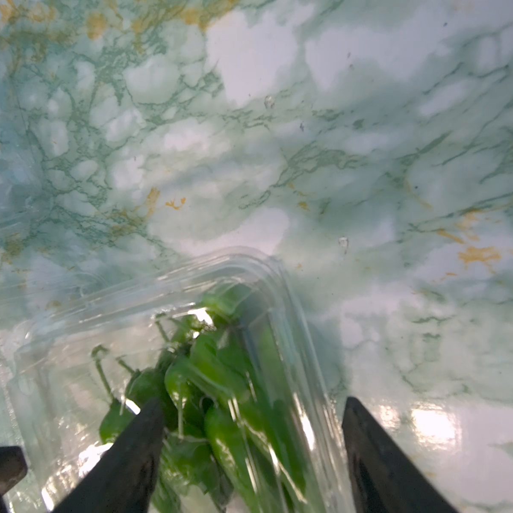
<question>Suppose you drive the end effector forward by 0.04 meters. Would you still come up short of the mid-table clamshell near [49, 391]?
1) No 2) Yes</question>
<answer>2</answer>
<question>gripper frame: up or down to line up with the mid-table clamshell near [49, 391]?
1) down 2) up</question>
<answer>1</answer>
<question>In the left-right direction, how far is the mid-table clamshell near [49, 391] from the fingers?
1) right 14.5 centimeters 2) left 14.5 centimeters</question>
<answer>2</answer>
